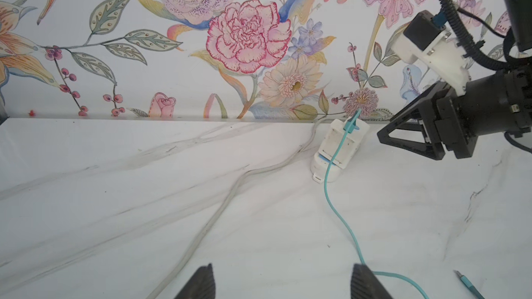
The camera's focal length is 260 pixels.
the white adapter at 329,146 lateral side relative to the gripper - Right
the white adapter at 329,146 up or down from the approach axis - Down
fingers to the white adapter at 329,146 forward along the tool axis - 31.1 cm
